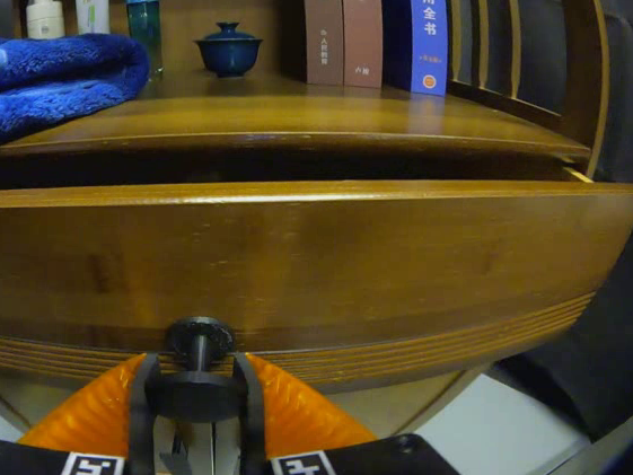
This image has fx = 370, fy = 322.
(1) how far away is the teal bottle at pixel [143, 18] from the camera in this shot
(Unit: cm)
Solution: Approximately 31.0 cm.
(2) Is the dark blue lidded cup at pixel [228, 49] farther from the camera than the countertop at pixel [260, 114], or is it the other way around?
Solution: The dark blue lidded cup is more distant.
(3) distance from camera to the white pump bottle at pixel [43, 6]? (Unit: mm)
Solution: Approximately 252 mm.
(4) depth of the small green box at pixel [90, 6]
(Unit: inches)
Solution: Depth: 11.0 in.
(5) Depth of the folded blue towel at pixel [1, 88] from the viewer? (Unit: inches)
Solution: About 5.2 in from the camera.
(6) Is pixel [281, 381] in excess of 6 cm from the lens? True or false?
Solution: true
